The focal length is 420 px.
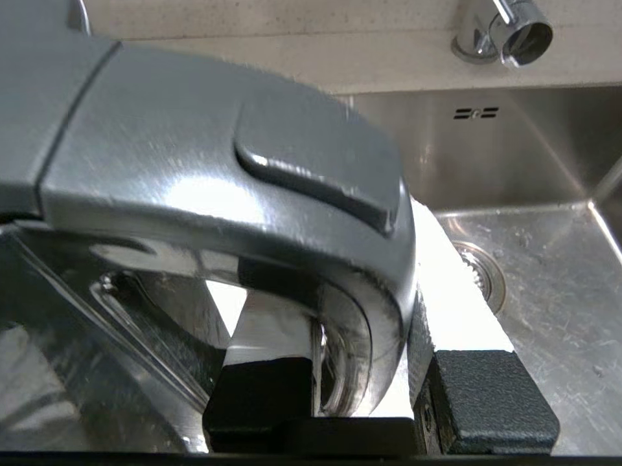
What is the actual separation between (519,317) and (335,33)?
0.40 m

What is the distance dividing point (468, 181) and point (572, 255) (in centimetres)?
17.9

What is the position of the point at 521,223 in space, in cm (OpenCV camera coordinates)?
(29.5, -1.3, 58.7)

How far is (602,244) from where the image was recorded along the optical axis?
1.879 ft

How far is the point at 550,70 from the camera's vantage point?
1.449ft

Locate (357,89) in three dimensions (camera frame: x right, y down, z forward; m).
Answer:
(0.045, -0.140, 0.415)

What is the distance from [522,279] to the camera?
0.54 m

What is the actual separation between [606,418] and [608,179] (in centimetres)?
30.9

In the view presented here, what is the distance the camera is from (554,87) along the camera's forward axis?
438 mm

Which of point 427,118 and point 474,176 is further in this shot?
point 474,176

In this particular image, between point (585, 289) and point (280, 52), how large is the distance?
47.5 cm

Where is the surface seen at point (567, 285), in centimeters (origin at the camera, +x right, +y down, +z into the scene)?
(33.3, 6.9, 54.0)

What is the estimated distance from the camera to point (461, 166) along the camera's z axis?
1.715 feet

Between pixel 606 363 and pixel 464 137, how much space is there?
31.6 cm

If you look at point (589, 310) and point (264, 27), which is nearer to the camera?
point (264, 27)

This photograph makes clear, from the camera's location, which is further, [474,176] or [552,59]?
[474,176]

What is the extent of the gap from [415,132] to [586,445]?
0.38 meters

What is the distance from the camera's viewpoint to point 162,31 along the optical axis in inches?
16.59

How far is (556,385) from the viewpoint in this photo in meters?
0.47

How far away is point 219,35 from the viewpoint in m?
0.43

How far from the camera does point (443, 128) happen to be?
46.9 cm
